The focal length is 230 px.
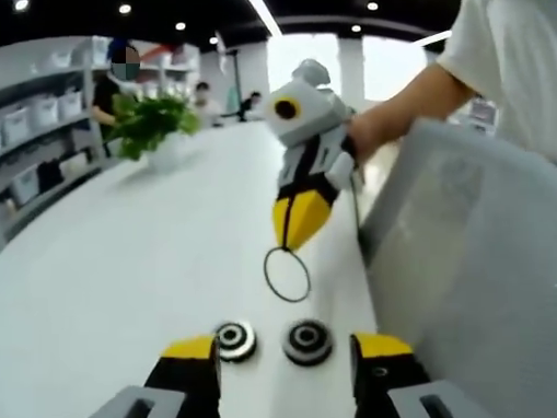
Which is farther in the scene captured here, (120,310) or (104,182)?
(104,182)

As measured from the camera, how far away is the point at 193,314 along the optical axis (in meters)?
0.222

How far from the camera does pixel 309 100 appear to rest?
8.14 inches

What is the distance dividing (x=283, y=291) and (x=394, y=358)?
0.185 m

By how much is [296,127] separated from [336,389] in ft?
0.809

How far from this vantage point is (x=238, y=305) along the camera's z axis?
0.760 ft

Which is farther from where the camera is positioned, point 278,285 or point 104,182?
point 104,182

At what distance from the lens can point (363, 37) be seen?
382.2 cm

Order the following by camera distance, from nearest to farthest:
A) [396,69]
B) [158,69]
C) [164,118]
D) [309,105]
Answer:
[309,105] < [164,118] < [158,69] < [396,69]

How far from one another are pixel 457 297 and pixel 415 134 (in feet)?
0.691

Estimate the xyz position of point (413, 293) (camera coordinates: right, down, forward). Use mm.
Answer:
(139, 85, 200)

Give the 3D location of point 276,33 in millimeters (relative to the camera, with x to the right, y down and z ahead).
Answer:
(-57, -3731, 3908)

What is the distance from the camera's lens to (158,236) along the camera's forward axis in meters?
0.370

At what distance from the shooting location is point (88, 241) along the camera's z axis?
377 millimetres

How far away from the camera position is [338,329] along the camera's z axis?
0.639 feet

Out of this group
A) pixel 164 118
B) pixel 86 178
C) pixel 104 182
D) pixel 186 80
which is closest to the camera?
pixel 164 118

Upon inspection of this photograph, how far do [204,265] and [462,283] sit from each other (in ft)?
0.981

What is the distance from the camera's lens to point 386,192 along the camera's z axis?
12.02 inches

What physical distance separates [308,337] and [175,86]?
421.7 centimetres

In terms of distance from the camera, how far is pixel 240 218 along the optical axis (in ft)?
1.323

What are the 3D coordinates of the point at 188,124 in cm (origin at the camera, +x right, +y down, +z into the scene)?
(-31.8, -30.7, 75.2)

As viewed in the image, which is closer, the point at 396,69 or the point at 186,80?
the point at 186,80

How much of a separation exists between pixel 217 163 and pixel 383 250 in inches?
24.10
